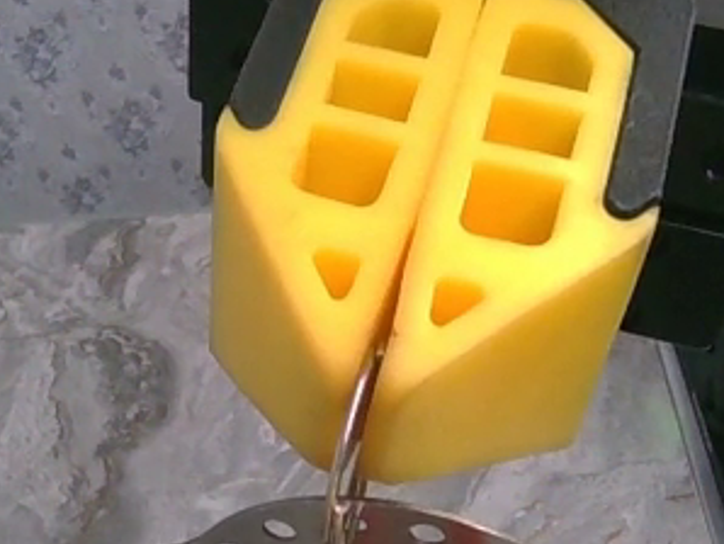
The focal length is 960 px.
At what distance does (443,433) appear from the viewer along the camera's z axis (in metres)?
0.10

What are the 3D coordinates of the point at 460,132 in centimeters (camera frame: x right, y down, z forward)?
(1.1, -1.5, 10.9)

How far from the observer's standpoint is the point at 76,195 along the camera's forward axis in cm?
81.6

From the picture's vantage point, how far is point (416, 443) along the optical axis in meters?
0.10

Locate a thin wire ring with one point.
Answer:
[358, 423]

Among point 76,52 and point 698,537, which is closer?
point 698,537

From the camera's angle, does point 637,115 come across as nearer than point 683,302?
Yes

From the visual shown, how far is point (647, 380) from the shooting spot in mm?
538

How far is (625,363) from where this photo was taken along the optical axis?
55.0 cm

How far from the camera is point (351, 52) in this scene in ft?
0.38

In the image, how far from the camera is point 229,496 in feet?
1.62

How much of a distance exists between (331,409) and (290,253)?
0.02m

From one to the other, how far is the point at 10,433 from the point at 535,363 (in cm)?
50.4

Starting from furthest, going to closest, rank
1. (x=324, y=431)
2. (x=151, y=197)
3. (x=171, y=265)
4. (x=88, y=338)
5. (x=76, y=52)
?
(x=151, y=197)
(x=76, y=52)
(x=171, y=265)
(x=88, y=338)
(x=324, y=431)

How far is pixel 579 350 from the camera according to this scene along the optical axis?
0.11 m

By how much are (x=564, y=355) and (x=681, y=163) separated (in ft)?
0.21

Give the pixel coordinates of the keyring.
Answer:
(343,530)

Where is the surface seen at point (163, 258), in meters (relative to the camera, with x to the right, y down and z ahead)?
(-0.141, -0.008, 0.678)
